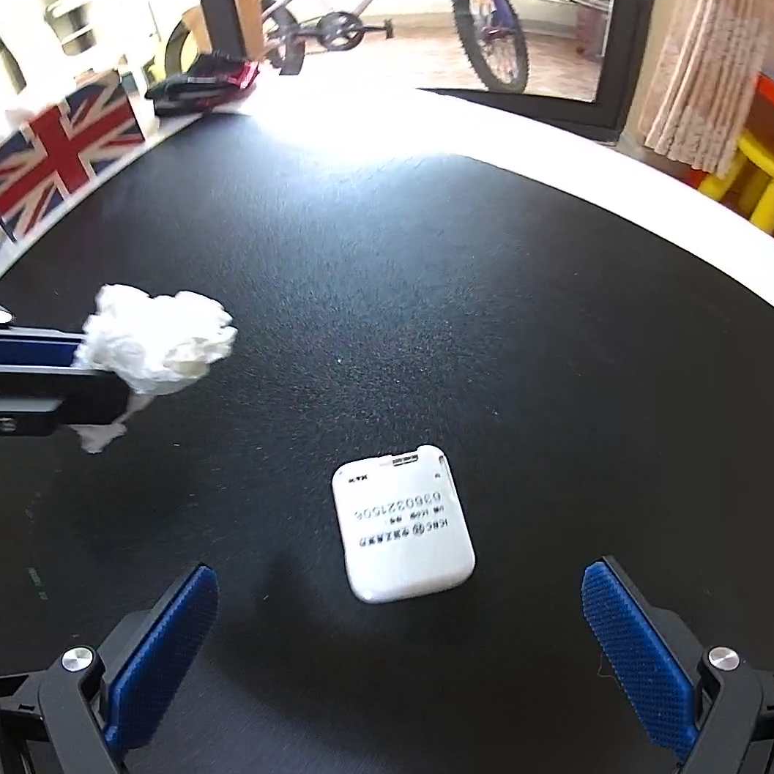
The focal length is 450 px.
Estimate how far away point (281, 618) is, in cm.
13.8
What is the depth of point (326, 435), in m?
0.167
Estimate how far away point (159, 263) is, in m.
0.224
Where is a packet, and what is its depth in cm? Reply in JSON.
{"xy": [403, 530], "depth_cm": 13.9}
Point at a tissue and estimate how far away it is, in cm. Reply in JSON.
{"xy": [157, 347], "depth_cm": 10.3}
